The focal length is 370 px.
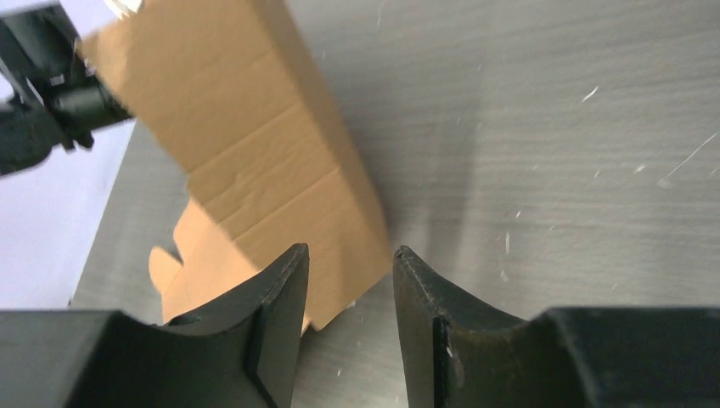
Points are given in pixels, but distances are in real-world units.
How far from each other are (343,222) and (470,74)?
23.1cm

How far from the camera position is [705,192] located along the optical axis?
0.774 ft

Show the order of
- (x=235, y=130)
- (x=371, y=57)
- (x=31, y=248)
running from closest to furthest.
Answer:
(x=235, y=130), (x=371, y=57), (x=31, y=248)

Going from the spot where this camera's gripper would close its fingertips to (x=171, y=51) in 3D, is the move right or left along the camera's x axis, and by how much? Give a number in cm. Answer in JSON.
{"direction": "left", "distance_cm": 7.1}

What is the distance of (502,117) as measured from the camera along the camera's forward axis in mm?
323

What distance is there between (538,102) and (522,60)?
47 mm

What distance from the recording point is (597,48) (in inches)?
11.69

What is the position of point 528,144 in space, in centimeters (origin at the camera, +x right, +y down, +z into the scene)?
(14.4, -5.4, 30.5)

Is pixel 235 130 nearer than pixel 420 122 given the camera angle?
Yes

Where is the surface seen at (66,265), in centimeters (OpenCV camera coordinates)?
(-57.1, 11.3, 71.8)

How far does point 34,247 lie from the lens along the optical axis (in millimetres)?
676

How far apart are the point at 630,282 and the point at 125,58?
312 millimetres

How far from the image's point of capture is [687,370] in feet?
0.10

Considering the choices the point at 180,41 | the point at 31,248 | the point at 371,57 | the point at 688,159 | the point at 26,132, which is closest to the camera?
the point at 180,41

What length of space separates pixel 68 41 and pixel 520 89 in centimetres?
41.7

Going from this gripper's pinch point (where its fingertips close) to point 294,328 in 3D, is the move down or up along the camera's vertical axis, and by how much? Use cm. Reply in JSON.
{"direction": "down", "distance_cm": 1.8}

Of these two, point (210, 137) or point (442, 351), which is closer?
point (442, 351)

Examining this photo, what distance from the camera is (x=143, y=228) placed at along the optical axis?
59.2 centimetres

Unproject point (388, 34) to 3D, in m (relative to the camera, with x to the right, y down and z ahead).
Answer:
(0.038, -0.202, 0.425)

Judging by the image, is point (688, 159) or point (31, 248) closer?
point (688, 159)

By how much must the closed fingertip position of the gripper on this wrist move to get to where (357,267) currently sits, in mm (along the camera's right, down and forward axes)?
(4, 18, 74)

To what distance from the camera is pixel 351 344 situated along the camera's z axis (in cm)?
33.9

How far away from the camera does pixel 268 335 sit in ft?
0.26

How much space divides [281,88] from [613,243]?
0.801 ft

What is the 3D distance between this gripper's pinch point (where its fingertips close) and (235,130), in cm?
7.8

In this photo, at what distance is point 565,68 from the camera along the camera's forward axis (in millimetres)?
306

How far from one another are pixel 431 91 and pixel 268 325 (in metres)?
0.34
